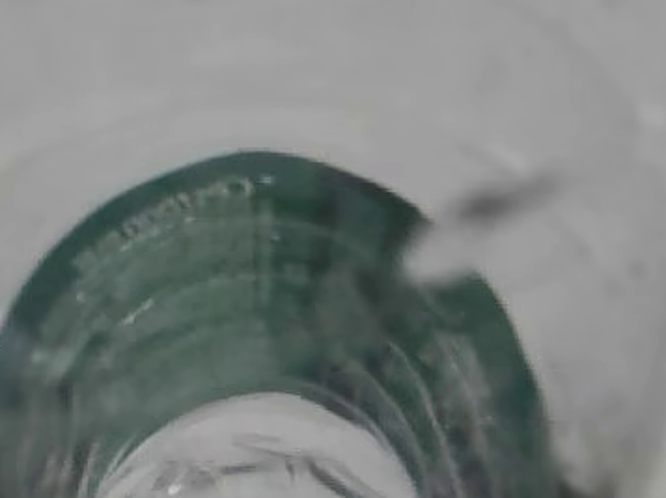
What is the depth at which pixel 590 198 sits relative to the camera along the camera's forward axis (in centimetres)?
41.7

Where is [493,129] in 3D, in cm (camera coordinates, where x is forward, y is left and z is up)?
(41.0, -7.0, 5.3)

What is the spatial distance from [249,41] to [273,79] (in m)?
0.020

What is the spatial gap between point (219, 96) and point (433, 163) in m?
0.099

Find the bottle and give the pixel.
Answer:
(256, 452)

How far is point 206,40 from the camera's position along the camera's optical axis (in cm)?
40.2

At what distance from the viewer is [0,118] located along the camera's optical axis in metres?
0.401

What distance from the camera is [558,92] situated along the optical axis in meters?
0.412

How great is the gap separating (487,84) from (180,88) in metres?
0.136

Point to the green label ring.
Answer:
[221,254]

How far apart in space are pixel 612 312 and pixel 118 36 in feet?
0.827

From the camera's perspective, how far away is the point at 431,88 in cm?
40.8

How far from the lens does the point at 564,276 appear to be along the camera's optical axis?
413 millimetres

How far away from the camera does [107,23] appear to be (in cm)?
40.0

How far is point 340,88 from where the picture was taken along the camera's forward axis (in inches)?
15.95

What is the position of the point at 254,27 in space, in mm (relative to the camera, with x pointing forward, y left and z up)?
(402, 35, 98)
